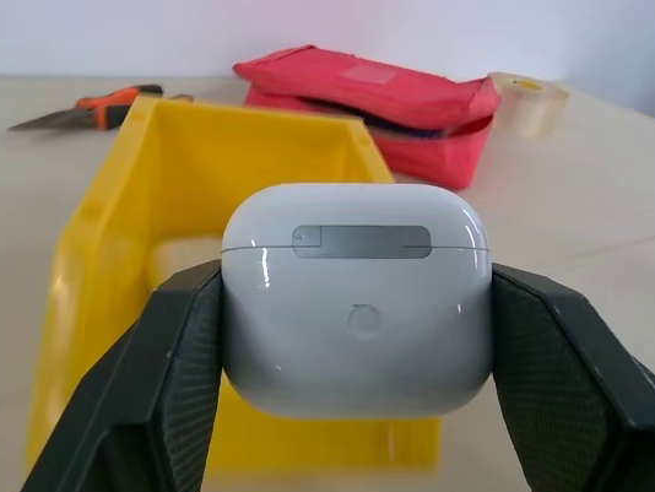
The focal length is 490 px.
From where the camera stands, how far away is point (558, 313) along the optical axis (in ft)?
0.23

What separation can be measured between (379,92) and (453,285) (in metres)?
0.34

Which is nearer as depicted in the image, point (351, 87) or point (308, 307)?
point (308, 307)

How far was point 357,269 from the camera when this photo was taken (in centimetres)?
8.7

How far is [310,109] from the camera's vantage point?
0.42 m

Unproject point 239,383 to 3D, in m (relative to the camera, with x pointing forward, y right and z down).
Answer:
(0.088, -0.016, 0.025)

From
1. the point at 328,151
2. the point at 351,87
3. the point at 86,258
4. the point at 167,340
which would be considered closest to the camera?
the point at 167,340

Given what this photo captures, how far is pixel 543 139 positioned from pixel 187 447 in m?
0.59

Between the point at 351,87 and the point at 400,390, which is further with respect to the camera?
the point at 351,87

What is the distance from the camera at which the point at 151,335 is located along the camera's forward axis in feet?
0.22

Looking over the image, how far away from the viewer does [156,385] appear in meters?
0.06

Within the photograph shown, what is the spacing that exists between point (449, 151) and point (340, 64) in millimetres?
163

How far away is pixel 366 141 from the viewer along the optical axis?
0.822 ft

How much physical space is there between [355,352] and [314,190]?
0.03m

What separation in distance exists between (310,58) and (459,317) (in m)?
0.46

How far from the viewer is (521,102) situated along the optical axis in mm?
577

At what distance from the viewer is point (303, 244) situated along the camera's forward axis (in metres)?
0.09

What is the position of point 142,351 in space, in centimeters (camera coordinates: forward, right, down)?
(6.4, -2.5, 1.4)

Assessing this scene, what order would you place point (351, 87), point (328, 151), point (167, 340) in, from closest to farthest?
point (167, 340)
point (328, 151)
point (351, 87)

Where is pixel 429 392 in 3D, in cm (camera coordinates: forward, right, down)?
(8.6, 1.8, 2.6)

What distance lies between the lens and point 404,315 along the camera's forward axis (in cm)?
8.6

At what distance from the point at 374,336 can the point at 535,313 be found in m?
0.03

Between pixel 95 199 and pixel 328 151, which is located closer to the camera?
pixel 95 199
